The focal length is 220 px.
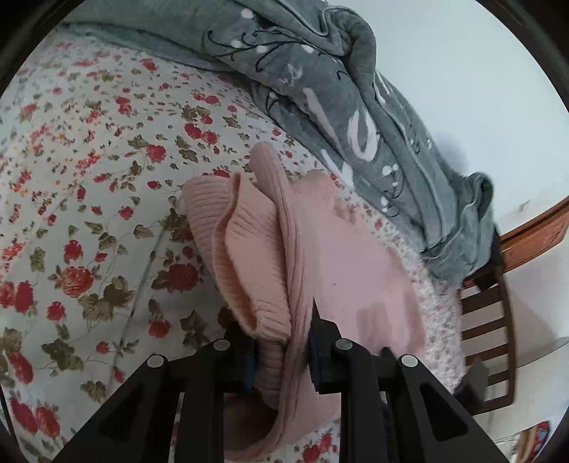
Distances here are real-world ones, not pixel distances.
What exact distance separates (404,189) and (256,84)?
0.348 m

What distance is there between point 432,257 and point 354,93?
0.538 meters

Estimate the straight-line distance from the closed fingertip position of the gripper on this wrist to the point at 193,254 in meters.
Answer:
0.072

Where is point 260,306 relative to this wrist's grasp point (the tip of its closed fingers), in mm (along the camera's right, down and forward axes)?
(-9, -9, -38)

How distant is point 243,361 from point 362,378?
0.147 ft

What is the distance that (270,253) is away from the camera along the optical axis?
11.0cm

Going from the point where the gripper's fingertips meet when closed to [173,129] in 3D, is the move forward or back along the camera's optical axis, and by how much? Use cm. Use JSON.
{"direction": "forward", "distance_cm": 4.6}

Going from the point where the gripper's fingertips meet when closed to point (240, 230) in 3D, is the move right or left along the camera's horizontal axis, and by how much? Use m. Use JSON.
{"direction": "left", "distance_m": 0.020}

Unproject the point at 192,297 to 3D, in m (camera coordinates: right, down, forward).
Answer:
(-0.060, 0.034, 0.137)

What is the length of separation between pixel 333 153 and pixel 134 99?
30.9 cm

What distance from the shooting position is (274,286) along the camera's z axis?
10.1cm

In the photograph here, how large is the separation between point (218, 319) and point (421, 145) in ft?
1.780

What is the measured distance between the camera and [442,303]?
632 millimetres

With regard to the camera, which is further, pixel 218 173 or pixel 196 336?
pixel 218 173

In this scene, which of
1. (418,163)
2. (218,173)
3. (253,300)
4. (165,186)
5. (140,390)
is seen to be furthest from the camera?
(418,163)

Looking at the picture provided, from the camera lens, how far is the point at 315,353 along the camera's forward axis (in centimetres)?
8.2

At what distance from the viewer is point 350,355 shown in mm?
76

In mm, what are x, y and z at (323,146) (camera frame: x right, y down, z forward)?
(70, -166, 328)

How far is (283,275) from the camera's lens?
0.351 ft

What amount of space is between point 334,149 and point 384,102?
18.3 cm

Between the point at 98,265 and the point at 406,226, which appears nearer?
the point at 98,265

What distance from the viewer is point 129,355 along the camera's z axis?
0.303 ft

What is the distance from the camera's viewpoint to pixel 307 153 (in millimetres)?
324

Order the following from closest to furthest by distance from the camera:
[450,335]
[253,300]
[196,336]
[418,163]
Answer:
[253,300], [196,336], [418,163], [450,335]

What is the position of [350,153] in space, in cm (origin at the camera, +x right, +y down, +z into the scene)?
(11.8, -15.9, 33.5)

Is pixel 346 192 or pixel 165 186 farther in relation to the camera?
pixel 346 192

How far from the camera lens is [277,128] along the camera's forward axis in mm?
297
